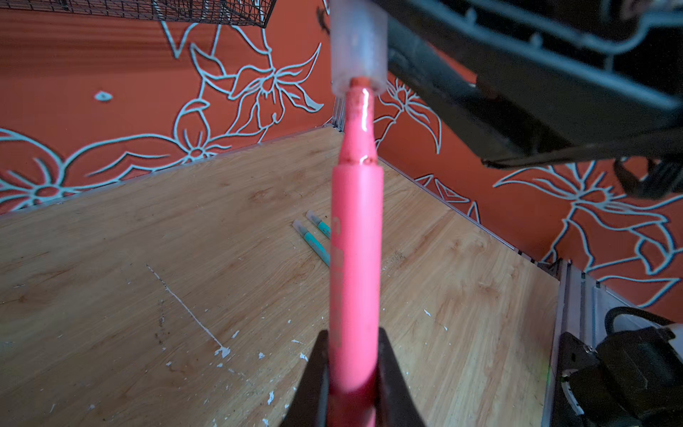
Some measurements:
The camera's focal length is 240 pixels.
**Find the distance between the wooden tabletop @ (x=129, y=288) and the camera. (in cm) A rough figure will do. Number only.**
32

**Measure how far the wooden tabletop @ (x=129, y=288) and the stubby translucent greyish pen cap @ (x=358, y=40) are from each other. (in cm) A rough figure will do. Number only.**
42

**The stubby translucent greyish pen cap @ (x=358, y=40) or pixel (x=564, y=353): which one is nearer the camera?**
stubby translucent greyish pen cap @ (x=358, y=40)

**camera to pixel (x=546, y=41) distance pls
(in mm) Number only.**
53

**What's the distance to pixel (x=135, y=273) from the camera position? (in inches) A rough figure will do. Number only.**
13

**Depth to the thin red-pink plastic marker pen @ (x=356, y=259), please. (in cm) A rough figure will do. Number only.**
6

